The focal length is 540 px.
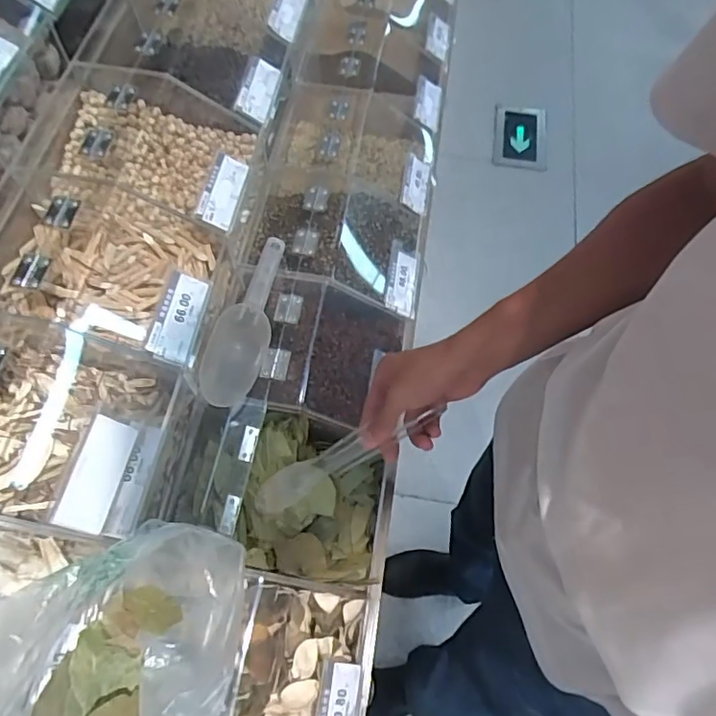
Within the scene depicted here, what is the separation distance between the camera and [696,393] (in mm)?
271

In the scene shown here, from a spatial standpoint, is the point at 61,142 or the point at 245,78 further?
the point at 245,78

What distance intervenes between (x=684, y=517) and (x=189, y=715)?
0.30m

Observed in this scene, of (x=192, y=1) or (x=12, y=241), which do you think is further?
(x=192, y=1)

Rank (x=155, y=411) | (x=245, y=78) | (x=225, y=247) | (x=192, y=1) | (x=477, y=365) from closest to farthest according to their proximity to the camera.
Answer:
(x=477, y=365) < (x=155, y=411) < (x=225, y=247) < (x=245, y=78) < (x=192, y=1)

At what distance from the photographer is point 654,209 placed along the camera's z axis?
41.5 centimetres

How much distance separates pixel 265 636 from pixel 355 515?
0.15 metres

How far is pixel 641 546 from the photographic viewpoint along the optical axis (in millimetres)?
290

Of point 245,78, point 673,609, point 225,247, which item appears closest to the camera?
point 673,609

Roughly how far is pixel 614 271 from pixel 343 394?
32.9 cm

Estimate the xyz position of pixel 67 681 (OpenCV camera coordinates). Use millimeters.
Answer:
(-210, 234, 390)

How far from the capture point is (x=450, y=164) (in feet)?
5.81

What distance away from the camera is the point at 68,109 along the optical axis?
627 mm

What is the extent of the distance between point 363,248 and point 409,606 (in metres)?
0.92

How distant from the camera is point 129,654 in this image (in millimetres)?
414

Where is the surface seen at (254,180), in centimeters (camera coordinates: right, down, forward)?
(-13.2, -22.7, 69.1)

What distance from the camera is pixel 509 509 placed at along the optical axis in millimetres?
498

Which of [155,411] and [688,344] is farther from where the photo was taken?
[155,411]

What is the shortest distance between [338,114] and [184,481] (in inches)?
21.63

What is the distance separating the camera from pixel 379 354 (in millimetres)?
658

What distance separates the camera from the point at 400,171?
0.81m

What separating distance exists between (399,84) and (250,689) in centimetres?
90.3

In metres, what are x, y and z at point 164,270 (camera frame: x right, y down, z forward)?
(-0.207, -0.094, 0.576)
